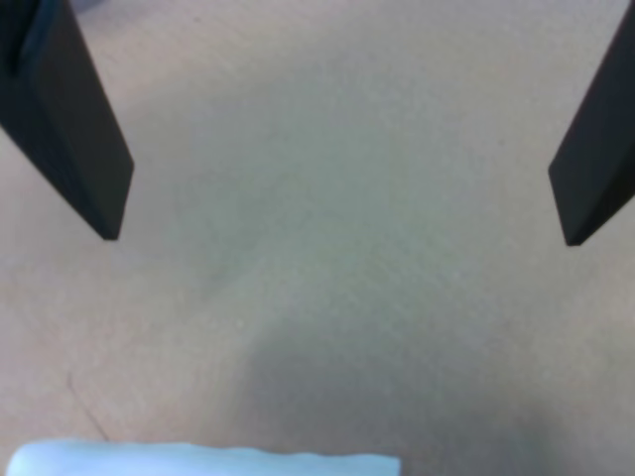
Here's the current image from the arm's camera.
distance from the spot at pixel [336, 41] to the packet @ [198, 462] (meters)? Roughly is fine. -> approx 0.17 meters
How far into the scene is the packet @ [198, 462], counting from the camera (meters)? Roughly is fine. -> That's 0.11 meters.
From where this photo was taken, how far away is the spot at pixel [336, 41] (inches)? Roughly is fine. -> The camera is 9 inches from the spot at pixel [336, 41].
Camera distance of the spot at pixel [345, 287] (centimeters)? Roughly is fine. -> Somewhere near 17 centimeters.
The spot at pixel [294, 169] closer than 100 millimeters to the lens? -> no
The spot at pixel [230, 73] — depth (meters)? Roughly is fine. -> I'd say 0.22 meters.
